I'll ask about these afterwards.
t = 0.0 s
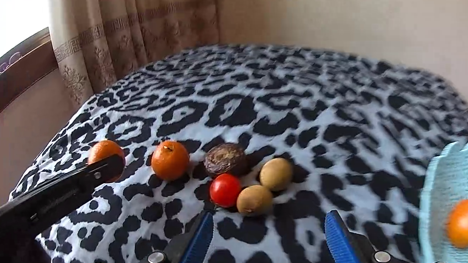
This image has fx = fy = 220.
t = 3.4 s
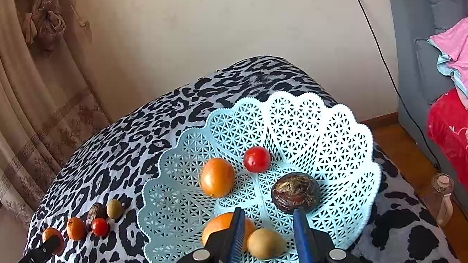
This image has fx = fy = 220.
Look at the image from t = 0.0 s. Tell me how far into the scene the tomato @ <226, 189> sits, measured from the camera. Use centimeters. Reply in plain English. It's 17.0 cm away.
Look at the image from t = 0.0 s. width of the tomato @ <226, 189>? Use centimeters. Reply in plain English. That'd be about 2.5 cm.
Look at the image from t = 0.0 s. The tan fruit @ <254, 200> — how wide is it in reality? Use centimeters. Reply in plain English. 2.8 cm, roughly.
